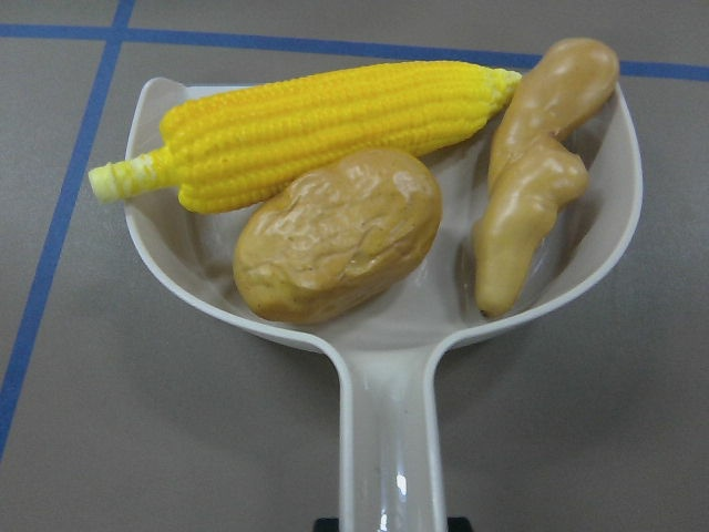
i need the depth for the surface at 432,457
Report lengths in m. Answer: 0.143 m
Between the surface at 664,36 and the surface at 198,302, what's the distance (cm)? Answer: 29.4 cm
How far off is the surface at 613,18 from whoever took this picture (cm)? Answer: 29.7 cm
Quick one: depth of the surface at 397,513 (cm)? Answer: 14.7 cm
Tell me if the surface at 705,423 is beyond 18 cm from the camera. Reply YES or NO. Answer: YES
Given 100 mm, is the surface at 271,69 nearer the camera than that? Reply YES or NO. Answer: NO
